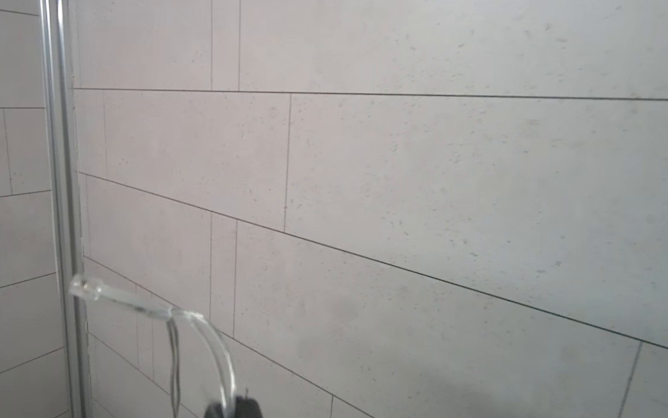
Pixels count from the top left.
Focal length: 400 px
I need to know which is nearer the camera, the spot at (40, 93) or the spot at (643, 290).
Answer:
spot at (643, 290)
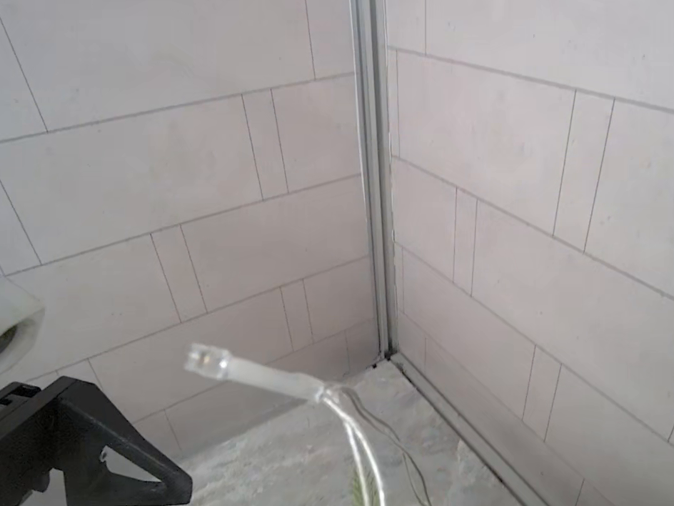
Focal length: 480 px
I need to know which is nearer the camera, the spot at (581, 505) or the spot at (353, 100).
Answer:
spot at (581, 505)
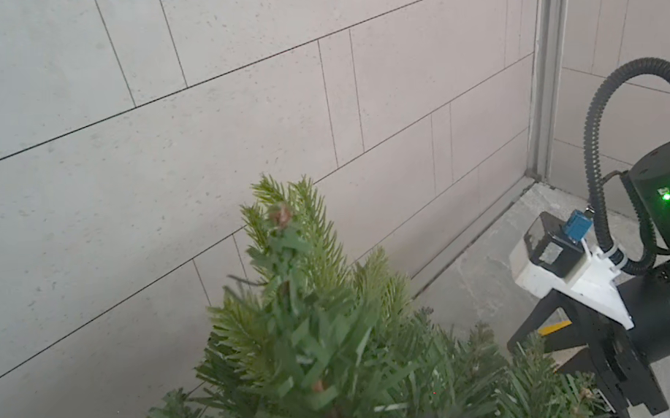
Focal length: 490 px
I need to know which is nearer the camera, the spot at (651, 347) or the spot at (237, 58).
Answer:
spot at (651, 347)
